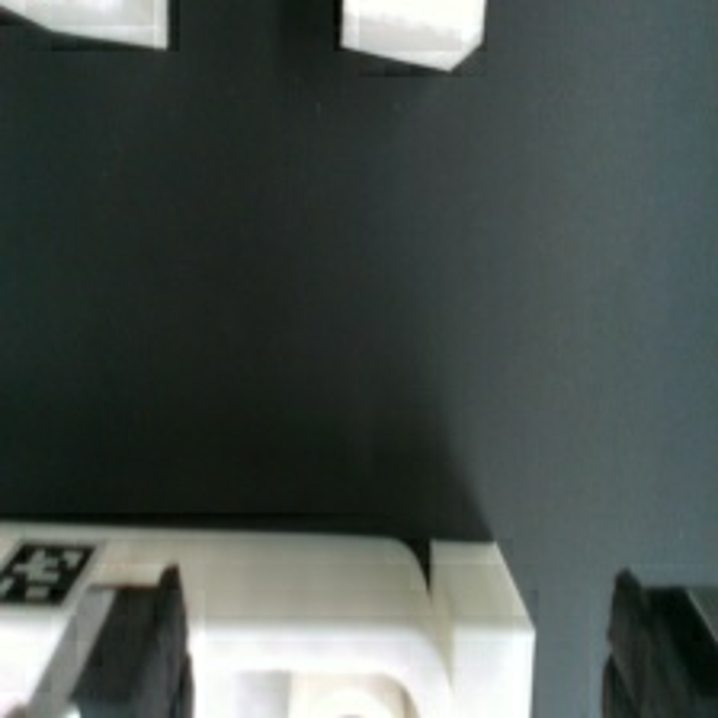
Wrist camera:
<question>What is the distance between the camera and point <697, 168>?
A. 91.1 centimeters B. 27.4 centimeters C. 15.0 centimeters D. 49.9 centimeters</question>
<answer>C</answer>
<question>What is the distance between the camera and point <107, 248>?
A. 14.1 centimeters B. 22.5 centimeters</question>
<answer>A</answer>
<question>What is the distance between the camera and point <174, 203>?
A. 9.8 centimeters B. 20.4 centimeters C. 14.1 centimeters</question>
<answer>C</answer>
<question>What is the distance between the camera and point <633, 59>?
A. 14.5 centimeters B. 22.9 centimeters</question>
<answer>A</answer>
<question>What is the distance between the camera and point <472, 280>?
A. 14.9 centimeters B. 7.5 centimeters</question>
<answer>A</answer>
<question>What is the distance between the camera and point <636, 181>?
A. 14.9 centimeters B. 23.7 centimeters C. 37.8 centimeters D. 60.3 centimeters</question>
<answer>A</answer>
